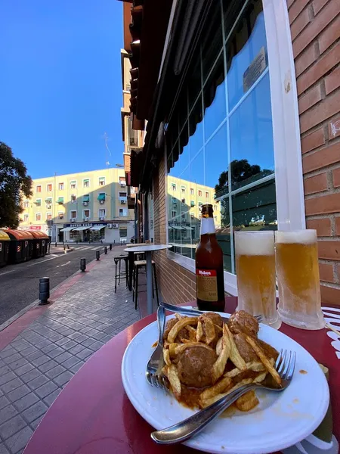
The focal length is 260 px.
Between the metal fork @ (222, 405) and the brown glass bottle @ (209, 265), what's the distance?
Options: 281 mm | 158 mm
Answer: 281 mm
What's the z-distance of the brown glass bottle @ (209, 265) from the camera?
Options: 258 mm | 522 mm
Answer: 522 mm
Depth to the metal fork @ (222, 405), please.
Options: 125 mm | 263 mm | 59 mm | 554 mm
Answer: 263 mm
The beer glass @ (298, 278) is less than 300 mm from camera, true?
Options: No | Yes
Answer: No
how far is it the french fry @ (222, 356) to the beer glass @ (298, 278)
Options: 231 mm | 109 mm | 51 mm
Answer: 231 mm
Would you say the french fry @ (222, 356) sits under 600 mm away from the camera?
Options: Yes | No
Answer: Yes
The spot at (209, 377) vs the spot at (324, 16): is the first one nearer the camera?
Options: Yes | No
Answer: Yes
